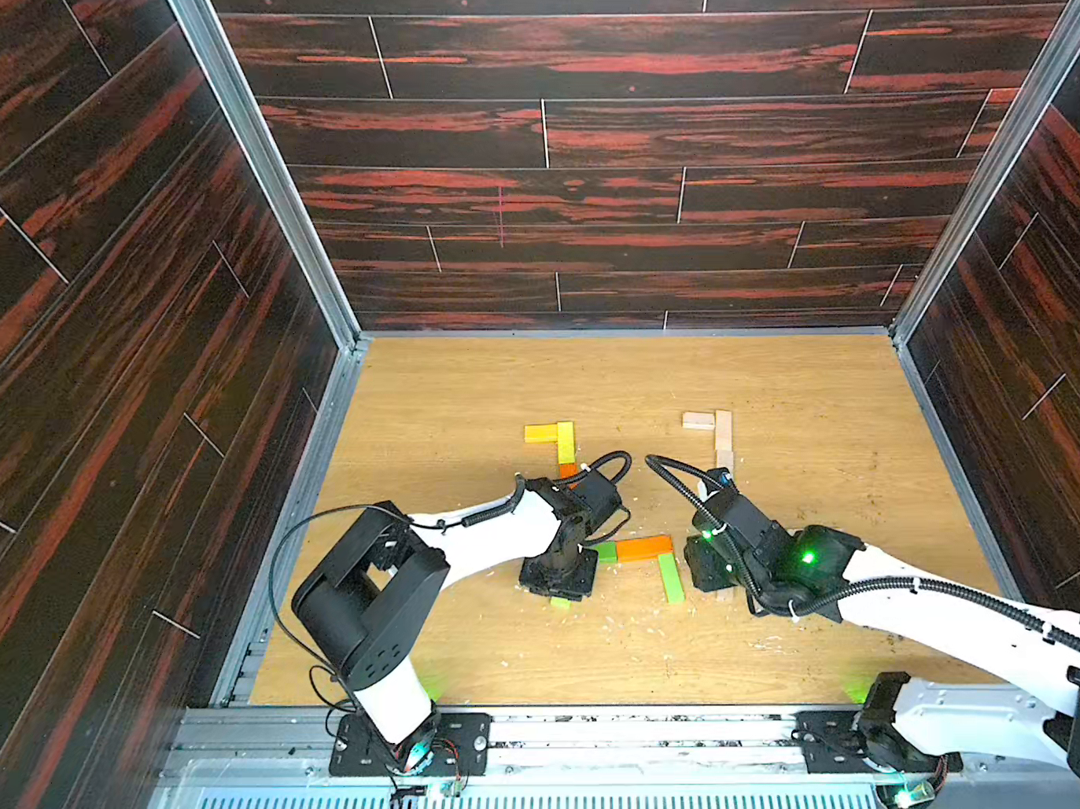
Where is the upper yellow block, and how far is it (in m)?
(565, 455), 1.018 m
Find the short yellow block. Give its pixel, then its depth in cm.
(534, 435), 104.0 cm
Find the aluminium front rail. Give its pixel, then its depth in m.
(235, 756), 0.741 m
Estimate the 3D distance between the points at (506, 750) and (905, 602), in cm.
54.7
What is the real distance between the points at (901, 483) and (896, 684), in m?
0.42
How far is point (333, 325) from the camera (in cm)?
120.0
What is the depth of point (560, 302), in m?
1.19
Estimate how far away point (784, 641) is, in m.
0.83
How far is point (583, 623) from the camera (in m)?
0.85
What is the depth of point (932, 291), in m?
1.14
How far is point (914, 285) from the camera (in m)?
1.15
